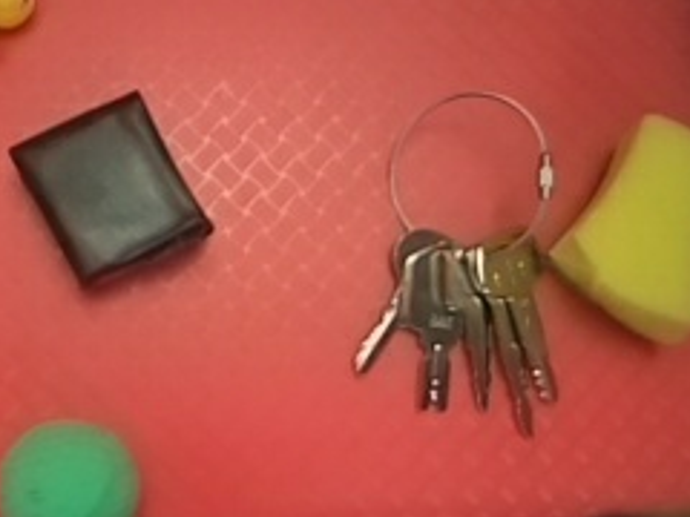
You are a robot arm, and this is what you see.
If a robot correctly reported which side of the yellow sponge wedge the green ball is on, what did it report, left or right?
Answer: left
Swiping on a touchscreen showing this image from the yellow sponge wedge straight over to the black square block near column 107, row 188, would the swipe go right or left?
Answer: left
